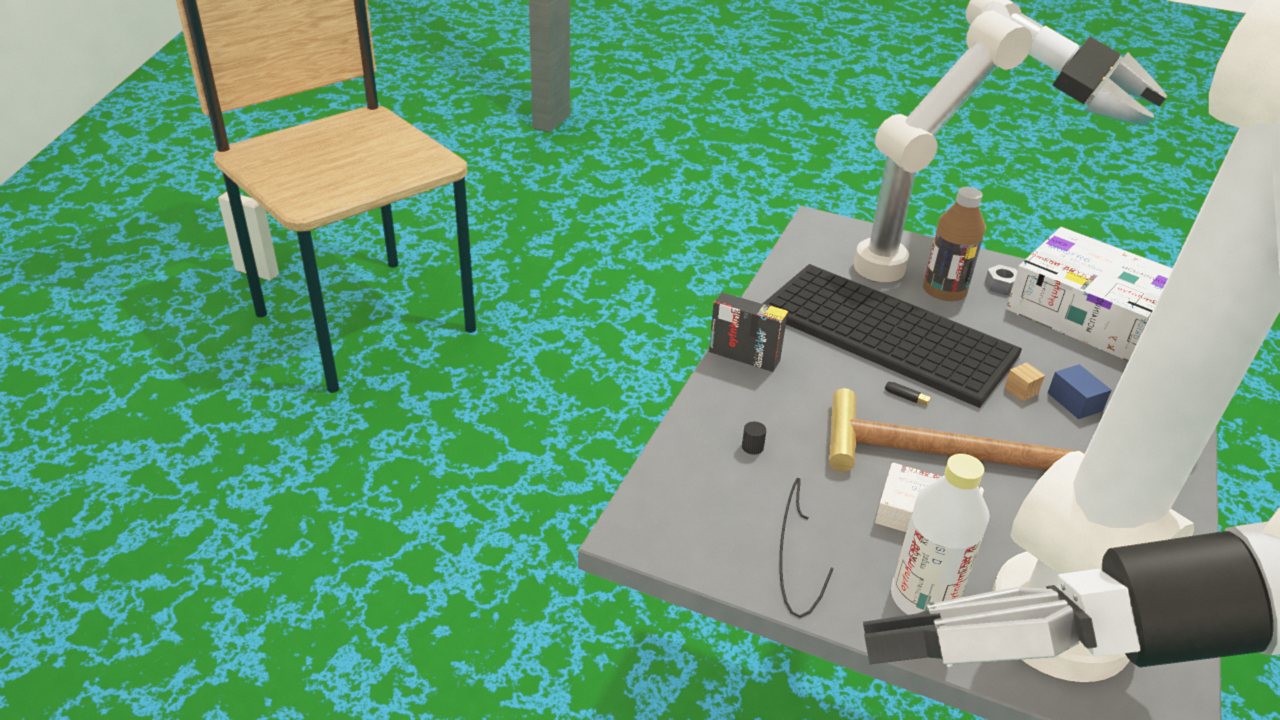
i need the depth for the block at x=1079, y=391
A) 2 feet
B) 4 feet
B

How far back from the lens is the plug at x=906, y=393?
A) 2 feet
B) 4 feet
B

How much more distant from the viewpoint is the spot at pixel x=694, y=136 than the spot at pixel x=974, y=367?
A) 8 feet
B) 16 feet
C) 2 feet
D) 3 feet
A

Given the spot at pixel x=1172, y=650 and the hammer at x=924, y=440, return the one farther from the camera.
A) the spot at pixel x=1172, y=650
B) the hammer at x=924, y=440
B

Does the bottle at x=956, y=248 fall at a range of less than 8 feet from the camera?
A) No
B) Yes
B

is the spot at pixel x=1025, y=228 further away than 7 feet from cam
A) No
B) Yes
B

